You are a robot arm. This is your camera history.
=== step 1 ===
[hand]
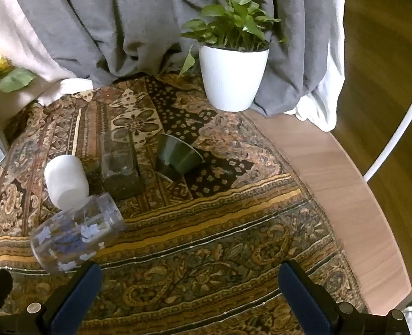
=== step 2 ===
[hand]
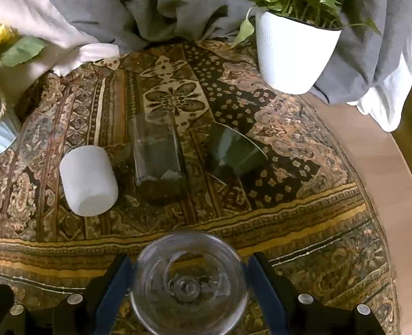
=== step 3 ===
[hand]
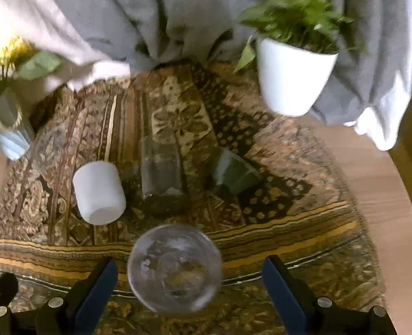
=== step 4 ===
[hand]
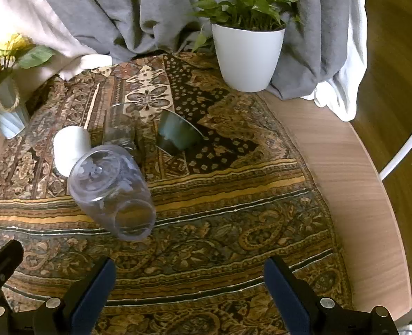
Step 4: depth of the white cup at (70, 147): 0.281 m
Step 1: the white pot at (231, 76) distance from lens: 0.385 m
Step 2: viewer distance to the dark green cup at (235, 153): 0.225 m
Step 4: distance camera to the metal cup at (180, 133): 0.300 m
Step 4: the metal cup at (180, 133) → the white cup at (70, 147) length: 0.169 m
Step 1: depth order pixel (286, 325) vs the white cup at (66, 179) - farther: the white cup at (66, 179)
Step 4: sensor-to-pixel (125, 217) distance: 0.195 m
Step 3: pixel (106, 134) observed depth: 0.375 m
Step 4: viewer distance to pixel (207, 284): 0.220 m
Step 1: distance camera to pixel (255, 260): 0.251 m
